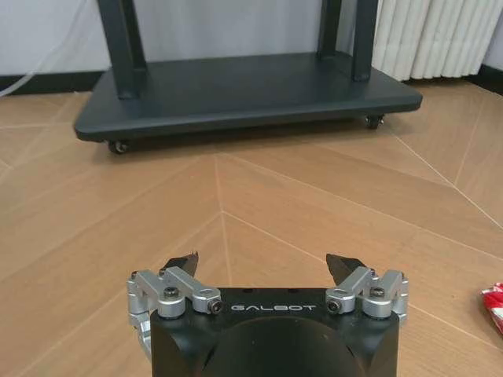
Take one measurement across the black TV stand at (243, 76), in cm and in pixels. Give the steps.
Physical size ≈ 69.2 cm
Opposite edges: (103, 76), (387, 76)
Size in pixels = 387 - 103 = 284 px
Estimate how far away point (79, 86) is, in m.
0.915
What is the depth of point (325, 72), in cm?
76.5
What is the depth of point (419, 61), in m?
0.865
